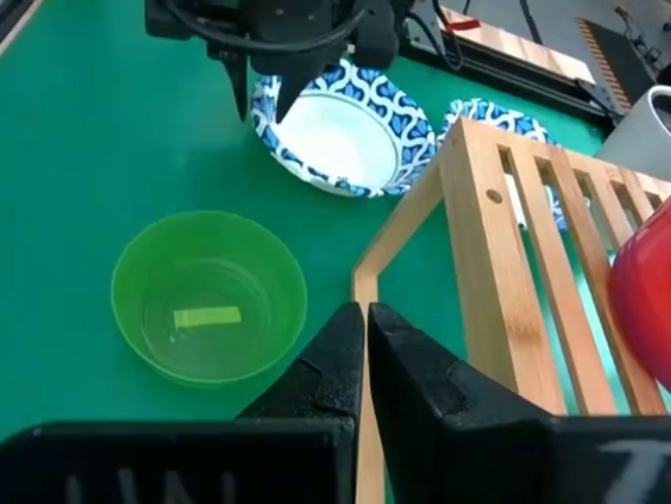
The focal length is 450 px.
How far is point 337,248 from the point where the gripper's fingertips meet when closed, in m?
0.281

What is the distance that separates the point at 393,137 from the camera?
18.75 inches

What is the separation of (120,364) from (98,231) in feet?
0.331

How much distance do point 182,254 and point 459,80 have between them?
18.21 inches

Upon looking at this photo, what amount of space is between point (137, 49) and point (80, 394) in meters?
0.328

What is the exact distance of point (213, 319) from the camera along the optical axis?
0.314 metres

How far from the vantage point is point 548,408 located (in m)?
0.166

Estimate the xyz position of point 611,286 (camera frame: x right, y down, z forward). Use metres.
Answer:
(0.128, 0.016, 0.211)

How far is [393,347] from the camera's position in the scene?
8.0 cm

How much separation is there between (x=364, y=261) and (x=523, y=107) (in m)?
0.421

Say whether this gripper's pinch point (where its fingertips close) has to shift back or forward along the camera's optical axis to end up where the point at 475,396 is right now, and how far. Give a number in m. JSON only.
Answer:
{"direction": "back", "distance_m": 0.046}

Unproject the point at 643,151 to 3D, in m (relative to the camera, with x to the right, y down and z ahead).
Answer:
(0.291, -0.094, 0.430)

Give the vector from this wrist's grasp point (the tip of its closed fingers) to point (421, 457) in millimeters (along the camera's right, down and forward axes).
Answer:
(4, 11, -43)

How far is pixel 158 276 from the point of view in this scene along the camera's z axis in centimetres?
31.1

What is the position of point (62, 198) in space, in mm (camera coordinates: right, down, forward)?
(-199, -39, 326)

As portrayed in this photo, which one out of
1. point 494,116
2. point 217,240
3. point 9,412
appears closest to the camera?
point 9,412

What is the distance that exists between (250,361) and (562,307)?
19.8 cm

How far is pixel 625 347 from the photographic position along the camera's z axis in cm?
19.5

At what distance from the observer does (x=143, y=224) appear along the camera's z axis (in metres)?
0.337

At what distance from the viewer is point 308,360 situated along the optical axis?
74 millimetres

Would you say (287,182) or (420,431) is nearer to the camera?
(420,431)

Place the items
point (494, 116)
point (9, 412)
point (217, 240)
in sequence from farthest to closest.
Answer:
point (494, 116)
point (217, 240)
point (9, 412)

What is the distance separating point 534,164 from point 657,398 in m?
0.128

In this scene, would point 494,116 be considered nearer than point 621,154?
No

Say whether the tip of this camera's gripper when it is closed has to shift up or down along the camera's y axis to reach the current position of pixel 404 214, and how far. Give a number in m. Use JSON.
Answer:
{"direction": "up", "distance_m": 0.044}

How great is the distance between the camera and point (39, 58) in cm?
38.6

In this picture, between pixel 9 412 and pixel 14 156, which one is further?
pixel 14 156
